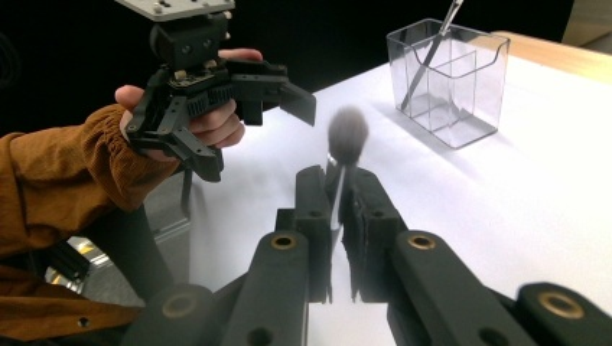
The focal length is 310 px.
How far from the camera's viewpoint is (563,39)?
3.985ft

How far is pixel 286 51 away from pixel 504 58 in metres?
0.651

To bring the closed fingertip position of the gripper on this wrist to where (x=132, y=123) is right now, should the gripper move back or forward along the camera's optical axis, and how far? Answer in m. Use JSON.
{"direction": "forward", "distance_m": 0.095}

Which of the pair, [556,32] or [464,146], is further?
[556,32]

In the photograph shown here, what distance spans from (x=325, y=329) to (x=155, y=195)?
5.995 ft

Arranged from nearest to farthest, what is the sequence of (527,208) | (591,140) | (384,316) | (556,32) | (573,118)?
(384,316) → (527,208) → (591,140) → (573,118) → (556,32)

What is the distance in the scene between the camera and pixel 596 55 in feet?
1.414

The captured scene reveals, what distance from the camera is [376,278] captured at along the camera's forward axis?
80mm

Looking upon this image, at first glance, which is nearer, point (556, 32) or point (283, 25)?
point (283, 25)

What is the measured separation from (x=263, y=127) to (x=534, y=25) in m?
1.086

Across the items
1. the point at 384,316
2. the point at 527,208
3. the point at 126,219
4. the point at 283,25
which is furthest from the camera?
the point at 283,25

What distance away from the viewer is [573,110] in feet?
1.088

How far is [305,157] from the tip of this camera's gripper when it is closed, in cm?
29.6

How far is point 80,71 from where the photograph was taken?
0.863m

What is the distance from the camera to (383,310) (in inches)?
9.10

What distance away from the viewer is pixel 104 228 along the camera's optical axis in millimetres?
432

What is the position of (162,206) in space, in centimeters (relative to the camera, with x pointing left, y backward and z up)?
(78.0, -170.7, -18.8)

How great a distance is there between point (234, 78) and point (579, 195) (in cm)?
29.9

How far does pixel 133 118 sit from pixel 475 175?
0.299 metres

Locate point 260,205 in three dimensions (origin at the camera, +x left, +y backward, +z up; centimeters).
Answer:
(5.2, -36.1, -3.8)

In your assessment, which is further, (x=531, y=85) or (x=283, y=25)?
(x=283, y=25)

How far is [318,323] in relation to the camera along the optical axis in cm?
23.8

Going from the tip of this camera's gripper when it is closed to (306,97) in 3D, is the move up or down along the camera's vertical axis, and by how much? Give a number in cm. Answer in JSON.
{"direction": "up", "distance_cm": 6.6}

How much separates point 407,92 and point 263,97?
19.9 cm

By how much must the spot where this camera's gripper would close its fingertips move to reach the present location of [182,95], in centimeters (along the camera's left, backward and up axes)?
(10.3, -12.8, 6.6)

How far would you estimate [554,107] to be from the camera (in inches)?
13.48

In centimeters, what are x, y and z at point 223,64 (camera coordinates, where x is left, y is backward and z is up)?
(7.0, -26.5, 9.2)
